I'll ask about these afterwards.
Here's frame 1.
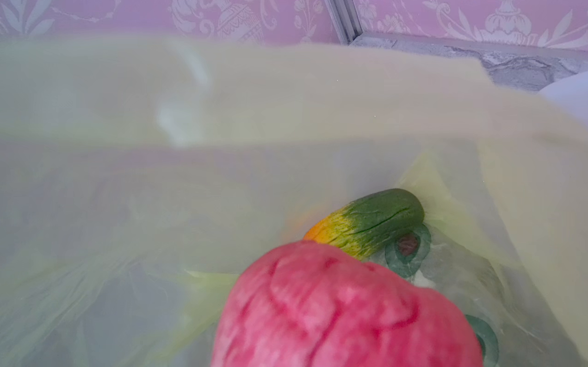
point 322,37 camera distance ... 25.3 inches
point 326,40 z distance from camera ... 25.7 inches
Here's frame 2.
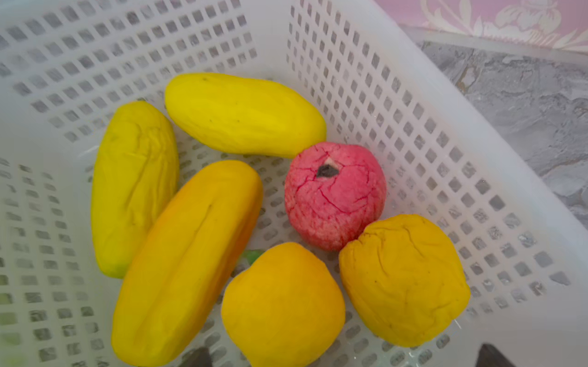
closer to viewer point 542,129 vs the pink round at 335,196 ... the pink round at 335,196
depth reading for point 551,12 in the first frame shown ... 13.5 inches
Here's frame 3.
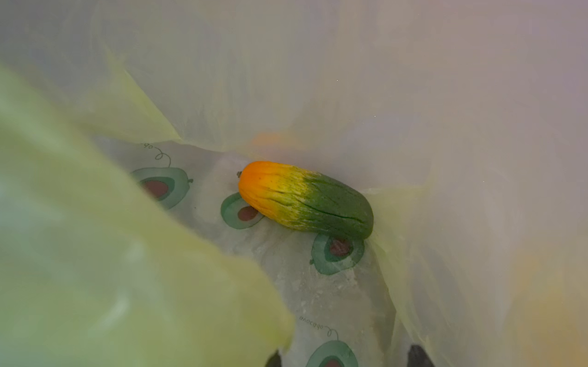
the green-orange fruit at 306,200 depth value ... 10.0 inches
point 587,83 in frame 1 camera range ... 7.1 inches
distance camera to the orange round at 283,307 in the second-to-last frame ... 6.3 inches
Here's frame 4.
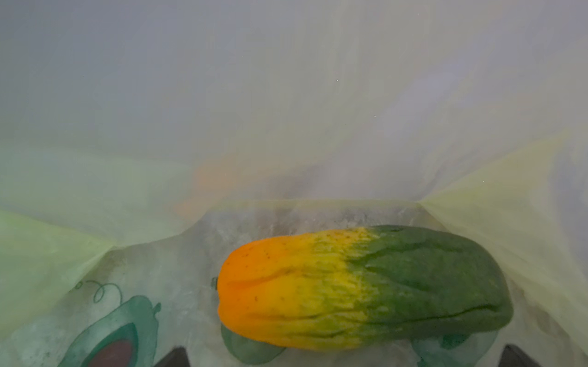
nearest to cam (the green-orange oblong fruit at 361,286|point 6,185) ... the green-orange oblong fruit at 361,286
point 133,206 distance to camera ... 7.7 inches
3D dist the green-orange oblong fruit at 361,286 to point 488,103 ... 6.3 inches
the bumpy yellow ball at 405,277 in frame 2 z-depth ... 6.0 inches
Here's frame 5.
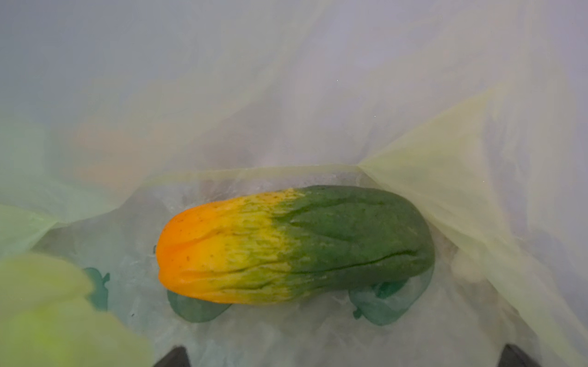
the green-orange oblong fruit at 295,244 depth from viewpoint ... 5.4 inches
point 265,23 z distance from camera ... 9.6 inches
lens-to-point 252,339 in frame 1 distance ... 2.5 inches
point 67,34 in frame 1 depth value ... 17.8 inches
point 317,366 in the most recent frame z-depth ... 5.8 inches
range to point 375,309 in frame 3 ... 10.4 inches
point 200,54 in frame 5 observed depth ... 9.3 inches
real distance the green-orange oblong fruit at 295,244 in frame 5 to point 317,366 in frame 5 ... 2.3 inches
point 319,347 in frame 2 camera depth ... 6.4 inches
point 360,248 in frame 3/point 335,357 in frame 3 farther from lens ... point 360,248 in frame 3
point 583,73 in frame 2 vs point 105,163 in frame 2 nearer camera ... point 105,163 in frame 2
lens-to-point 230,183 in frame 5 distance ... 7.6 inches
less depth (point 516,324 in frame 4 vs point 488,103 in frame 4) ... point 516,324 in frame 4
